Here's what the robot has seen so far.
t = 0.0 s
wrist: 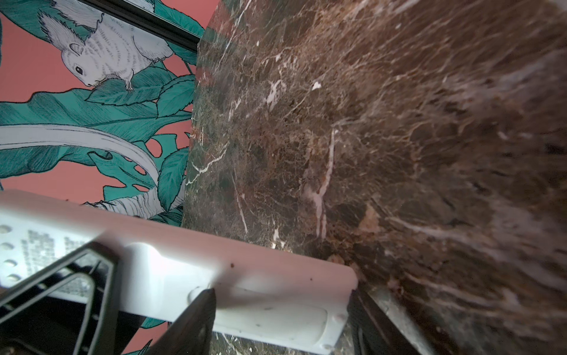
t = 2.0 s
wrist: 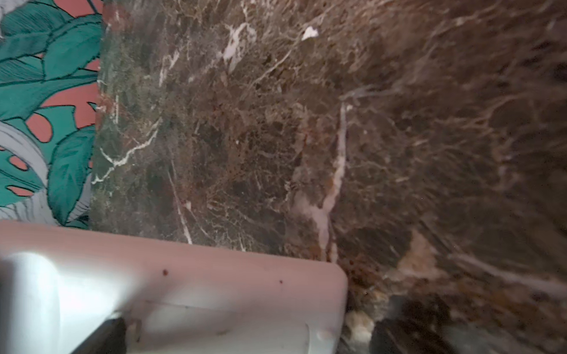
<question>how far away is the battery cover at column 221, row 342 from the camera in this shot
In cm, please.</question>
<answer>9.9</answer>
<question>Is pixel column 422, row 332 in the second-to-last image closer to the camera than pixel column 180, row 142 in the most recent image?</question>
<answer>yes</answer>
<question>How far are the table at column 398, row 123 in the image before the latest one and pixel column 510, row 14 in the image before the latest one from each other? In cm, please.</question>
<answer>4.8</answer>
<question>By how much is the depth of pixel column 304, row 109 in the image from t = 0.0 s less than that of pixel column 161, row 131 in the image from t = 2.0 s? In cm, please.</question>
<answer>9.6</answer>
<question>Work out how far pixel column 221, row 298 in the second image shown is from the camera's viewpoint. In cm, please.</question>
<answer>9.6</answer>
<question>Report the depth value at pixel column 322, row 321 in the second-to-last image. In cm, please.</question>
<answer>10.1</answer>
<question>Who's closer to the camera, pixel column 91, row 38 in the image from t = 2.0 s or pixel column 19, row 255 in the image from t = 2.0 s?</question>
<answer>pixel column 19, row 255 in the image from t = 2.0 s</answer>
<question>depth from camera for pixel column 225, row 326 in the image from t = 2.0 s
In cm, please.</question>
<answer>9.8</answer>
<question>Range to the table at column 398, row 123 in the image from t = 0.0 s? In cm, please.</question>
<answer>10.3</answer>
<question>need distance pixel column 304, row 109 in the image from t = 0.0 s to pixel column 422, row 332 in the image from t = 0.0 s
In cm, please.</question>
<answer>14.7</answer>
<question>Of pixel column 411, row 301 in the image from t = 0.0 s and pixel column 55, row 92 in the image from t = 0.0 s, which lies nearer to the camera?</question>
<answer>pixel column 411, row 301 in the image from t = 0.0 s</answer>
